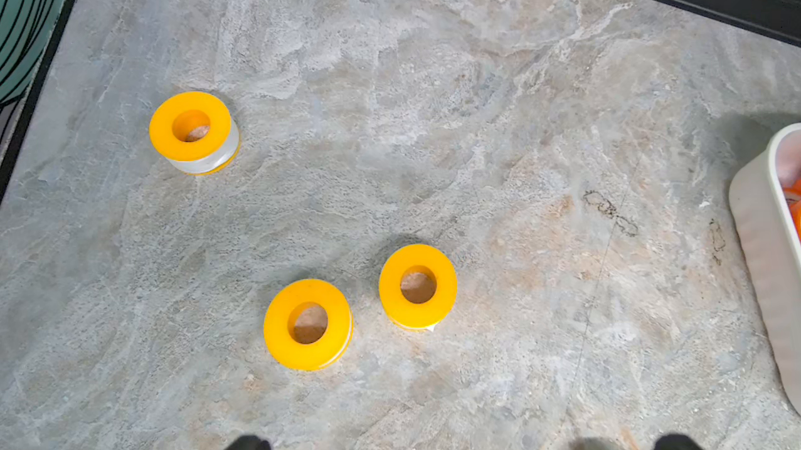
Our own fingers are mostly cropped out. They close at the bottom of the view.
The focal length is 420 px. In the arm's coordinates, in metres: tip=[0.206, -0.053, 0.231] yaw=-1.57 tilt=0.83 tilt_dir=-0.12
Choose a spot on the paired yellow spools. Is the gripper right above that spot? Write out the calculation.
Paired yellow spools: pixel (308, 325)
Where the gripper would land: (422, 399)
Gap right in the picture ≈ -0.088 m
Gap up in the picture ≈ 0.049 m
Picture right, in the arm's axes = (cos(yaw), sin(yaw)) = (cos(-1.57), sin(-1.57)) = (0.001, -1.000)
Picture up, in the arm's axes = (-sin(yaw), cos(yaw)) = (1.000, 0.001)
Move = gap right * picture right + gap up * picture up = -0.088 * (0.001, -1.000) + 0.049 * (1.000, 0.001) = (0.049, 0.088) m
Target = tip + move = (0.206, -0.053) + (0.049, 0.088) = (0.255, 0.035) m
Distance to move = sqrt(0.049^2 + 0.088^2) = 0.101 m
Lined up (within 0.02 m)? 0.101 >= 0.02, so no
